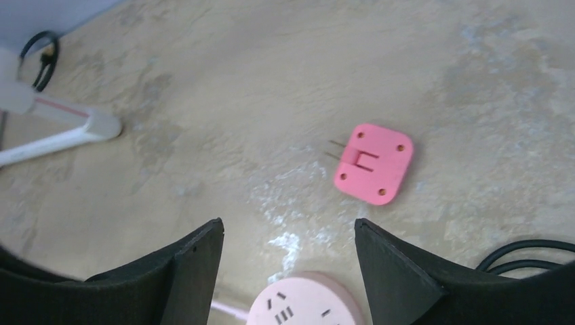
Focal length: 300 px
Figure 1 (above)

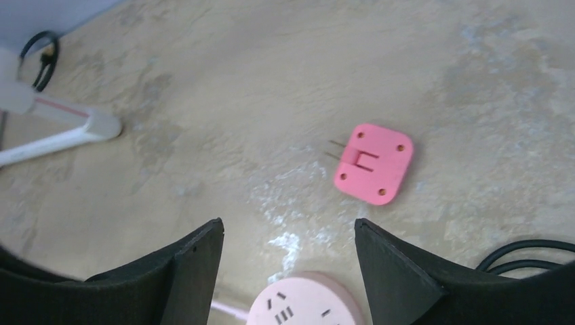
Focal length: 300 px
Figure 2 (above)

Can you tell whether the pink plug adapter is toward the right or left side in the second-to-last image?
right
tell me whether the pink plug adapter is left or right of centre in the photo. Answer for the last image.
right
